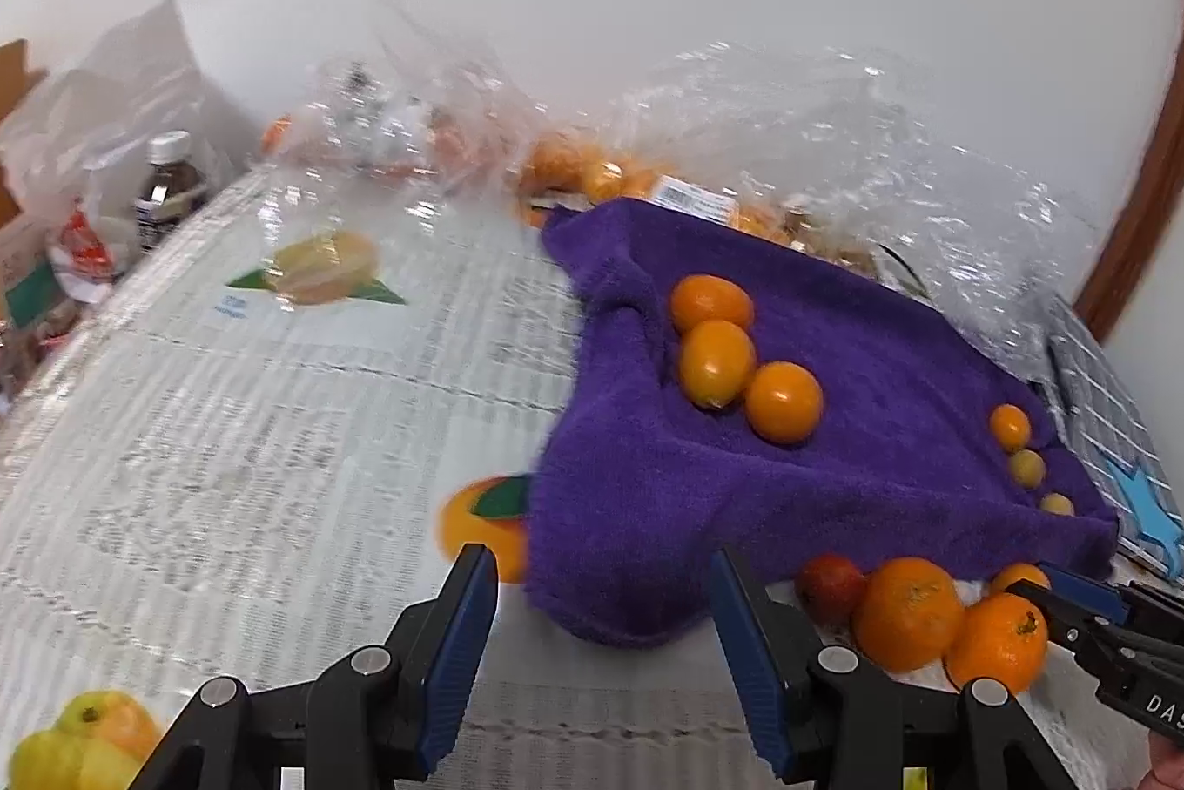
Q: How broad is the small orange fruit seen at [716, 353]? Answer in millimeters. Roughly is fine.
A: About 30 millimeters.
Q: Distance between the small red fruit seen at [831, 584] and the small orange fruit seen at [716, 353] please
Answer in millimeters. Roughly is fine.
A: Roughly 103 millimeters.
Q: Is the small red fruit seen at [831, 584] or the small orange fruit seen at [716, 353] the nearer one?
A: Going with the small red fruit.
